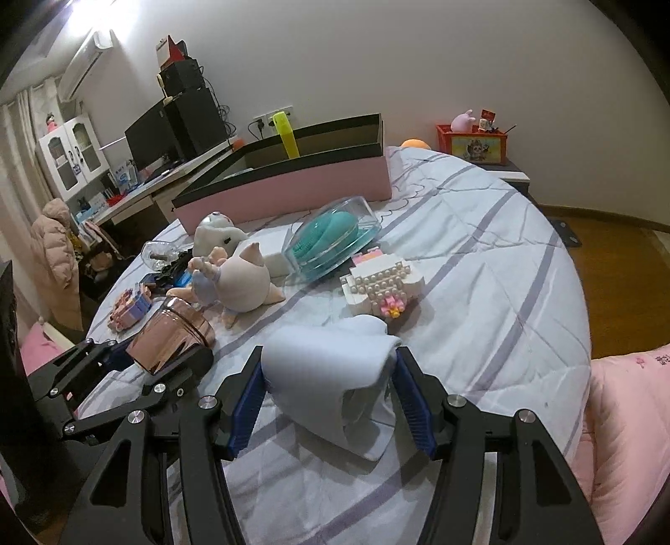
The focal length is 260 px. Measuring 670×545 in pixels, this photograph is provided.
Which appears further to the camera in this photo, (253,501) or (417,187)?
(417,187)

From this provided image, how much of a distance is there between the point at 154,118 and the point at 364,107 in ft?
4.082

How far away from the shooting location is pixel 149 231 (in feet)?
6.461

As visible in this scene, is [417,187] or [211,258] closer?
[211,258]

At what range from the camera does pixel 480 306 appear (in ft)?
0.413

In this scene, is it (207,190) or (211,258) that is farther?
(207,190)

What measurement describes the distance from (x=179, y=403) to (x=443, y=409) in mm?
130

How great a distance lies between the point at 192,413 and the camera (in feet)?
0.211

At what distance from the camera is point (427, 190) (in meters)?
0.233

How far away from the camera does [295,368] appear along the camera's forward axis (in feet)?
0.279

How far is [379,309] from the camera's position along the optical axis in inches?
5.15

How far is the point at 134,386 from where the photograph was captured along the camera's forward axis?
14.5cm

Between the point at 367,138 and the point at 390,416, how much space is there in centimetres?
42.2

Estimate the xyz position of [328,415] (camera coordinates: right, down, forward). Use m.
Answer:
(-0.001, 0.043, 0.078)

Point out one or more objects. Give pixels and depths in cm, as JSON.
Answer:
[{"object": "white plastic hood-shaped casing", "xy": [327, 369], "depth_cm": 7.9}]

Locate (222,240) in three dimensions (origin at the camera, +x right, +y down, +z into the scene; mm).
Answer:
(-93, -40, 209)

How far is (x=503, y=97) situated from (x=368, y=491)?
1.543 metres

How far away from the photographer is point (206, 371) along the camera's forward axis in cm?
14.2
